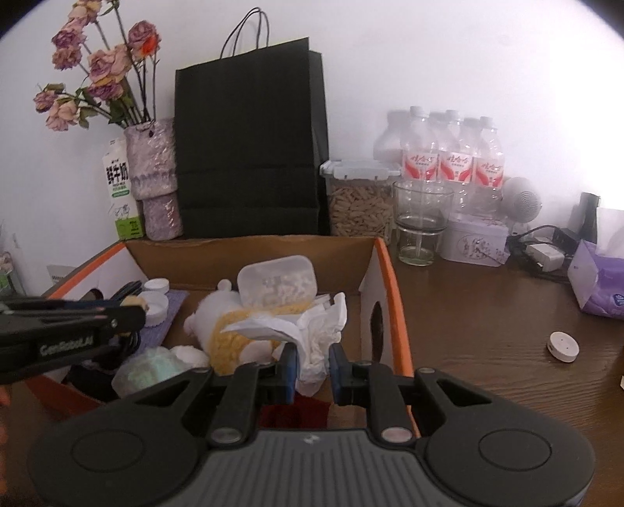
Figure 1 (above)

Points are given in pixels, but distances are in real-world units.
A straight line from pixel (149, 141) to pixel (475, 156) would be 57.1 cm long.
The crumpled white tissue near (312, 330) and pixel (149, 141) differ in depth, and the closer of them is the crumpled white tissue near (312, 330).
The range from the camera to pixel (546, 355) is 21.7 cm.
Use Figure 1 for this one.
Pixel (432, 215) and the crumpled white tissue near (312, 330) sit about 32.8 cm from each other.
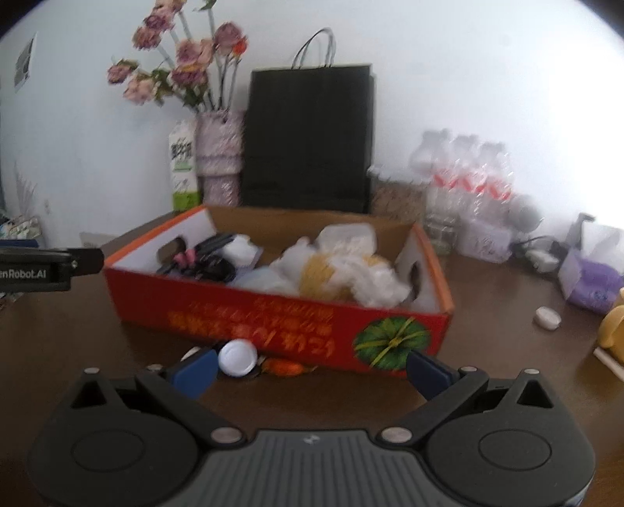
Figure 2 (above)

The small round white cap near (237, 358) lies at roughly 22.9 cm from the camera.
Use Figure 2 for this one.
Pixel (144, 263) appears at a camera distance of 30.0 cm.
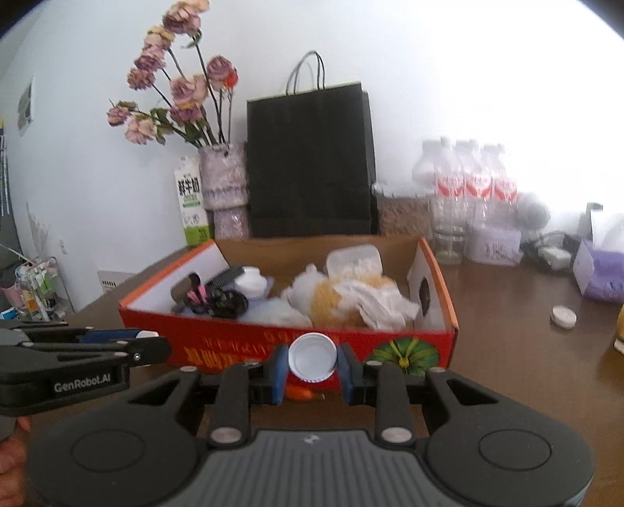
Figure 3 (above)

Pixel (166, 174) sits 77.1 cm from the camera.
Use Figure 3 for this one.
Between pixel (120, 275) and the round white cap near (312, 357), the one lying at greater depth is pixel (120, 275).
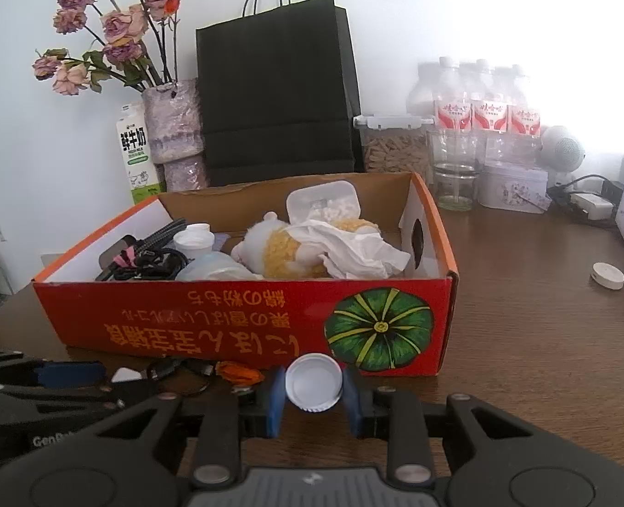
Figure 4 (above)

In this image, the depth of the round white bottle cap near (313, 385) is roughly 13.8 cm.
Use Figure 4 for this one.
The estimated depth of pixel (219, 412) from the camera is 7.4 cm.
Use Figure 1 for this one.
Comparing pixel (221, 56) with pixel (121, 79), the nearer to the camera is pixel (121, 79).
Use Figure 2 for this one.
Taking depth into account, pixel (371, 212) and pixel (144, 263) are 40.8 cm apart.
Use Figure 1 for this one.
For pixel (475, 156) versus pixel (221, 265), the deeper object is pixel (475, 156).
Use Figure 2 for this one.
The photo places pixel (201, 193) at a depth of 66.3 cm.
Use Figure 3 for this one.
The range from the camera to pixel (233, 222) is 64.6 cm.
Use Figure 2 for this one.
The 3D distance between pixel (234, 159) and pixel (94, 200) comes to 80.0 cm.
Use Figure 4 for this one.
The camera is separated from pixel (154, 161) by 59.4 cm.
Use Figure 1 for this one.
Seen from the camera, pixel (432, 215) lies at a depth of 39.5 cm.
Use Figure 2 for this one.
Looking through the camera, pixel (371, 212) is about 54.0 cm away.
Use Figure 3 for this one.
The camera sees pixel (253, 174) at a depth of 57.7 cm.
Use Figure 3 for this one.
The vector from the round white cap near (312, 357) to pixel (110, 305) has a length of 46.2 cm.
